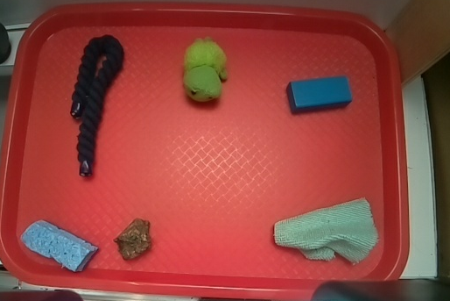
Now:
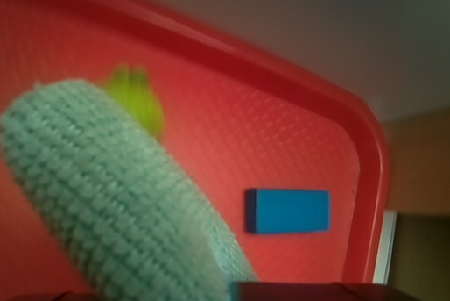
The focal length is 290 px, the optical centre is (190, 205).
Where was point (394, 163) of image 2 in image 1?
[398, 46]
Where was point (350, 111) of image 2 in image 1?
[348, 22]
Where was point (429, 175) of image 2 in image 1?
[420, 40]
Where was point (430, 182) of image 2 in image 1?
[422, 45]
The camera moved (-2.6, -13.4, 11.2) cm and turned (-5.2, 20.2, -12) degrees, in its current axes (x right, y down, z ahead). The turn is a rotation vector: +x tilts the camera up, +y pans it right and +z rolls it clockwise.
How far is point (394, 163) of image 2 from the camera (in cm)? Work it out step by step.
In image 1: (398, 46)
Lens distortion: too large to triangulate
Depth: about 25.2 cm
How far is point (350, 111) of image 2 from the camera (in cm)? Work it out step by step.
In image 1: (348, 22)
Lens distortion: too large to triangulate
Depth: about 24.3 cm
